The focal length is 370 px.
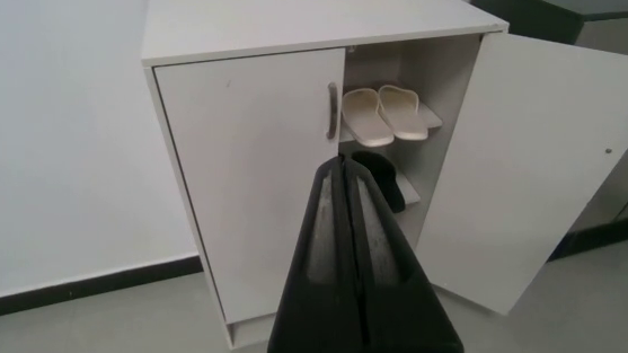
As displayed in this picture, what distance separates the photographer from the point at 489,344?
1073 mm

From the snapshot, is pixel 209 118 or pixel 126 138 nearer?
pixel 209 118

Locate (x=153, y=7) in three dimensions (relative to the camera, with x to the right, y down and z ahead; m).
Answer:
(-0.265, -0.280, 0.619)

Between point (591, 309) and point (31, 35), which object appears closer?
point (31, 35)

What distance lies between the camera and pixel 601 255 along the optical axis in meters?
1.34

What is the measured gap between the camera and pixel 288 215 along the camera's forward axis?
0.71 meters

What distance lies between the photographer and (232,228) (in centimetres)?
68.2

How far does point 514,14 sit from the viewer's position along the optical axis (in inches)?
29.96

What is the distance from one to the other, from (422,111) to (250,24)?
1.426ft

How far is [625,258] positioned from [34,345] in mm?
1942

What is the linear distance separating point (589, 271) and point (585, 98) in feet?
3.26

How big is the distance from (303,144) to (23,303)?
102.2 centimetres

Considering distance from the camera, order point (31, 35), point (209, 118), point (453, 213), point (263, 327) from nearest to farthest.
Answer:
point (209, 118)
point (31, 35)
point (453, 213)
point (263, 327)

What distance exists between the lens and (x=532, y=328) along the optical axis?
1.12 meters

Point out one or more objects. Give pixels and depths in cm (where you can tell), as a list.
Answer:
- cabinet (290, 19): 56.2 cm
- open door (549, 171): 68.8 cm
- handle (334, 107): 57.5 cm
- black slippers (387, 181)
- white slippers (390, 112): 77.3 cm

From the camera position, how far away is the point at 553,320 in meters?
1.15

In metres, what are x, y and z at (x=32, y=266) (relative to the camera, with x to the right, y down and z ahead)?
(-0.764, 0.245, 0.990)

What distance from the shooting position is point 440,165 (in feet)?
2.67
